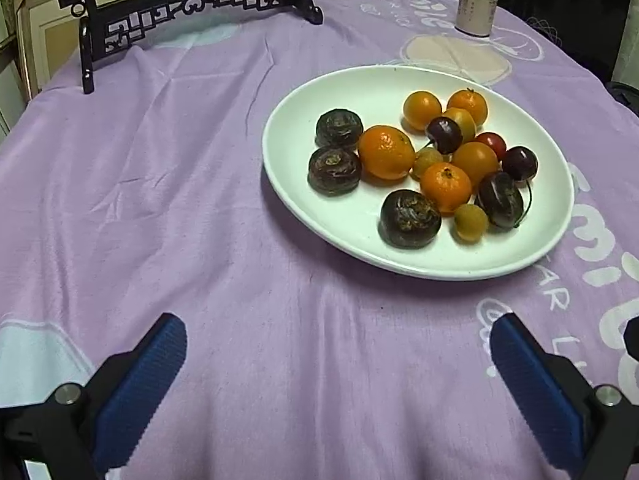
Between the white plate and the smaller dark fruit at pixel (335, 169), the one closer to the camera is the smaller dark fruit.
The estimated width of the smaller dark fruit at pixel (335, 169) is 0.04 metres.
